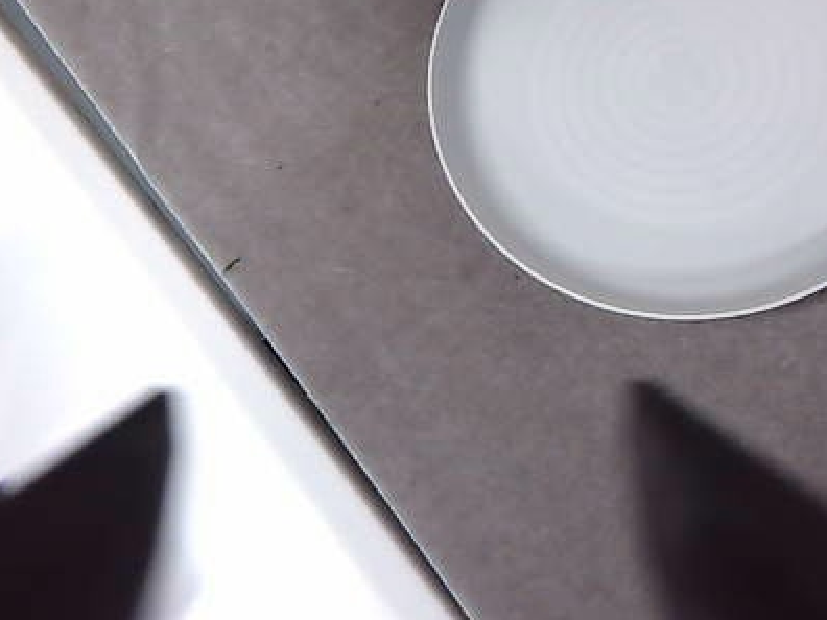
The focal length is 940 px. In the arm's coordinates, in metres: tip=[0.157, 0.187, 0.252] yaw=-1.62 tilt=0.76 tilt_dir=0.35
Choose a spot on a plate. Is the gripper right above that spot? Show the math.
Plate: pixel (700, 63)
Going straight down, the gripper lands at: (623, 465)
Gap right in the picture ≈ 0.039 m
Gap up in the picture ≈ 0.143 m
Picture right, in the arm's axes = (cos(yaw), sin(yaw)) = (cos(-1.62), sin(-1.62)) = (-0.049, -0.999)
Picture up, in the arm's axes = (-sin(yaw), cos(yaw)) = (0.999, -0.049)
Move = gap right × picture right + gap up × picture up = 0.039 × (-0.049, -0.999) + 0.143 × (0.999, -0.049) = (0.141, -0.046) m
Target = tip + move = (0.157, 0.187) + (0.141, -0.046) = (0.298, 0.141) m
Length of the move = √(0.141² + (-0.046)²) = 0.148 m
Lined up (within 0.02 m)? 0.148 ≥ 0.02, so no
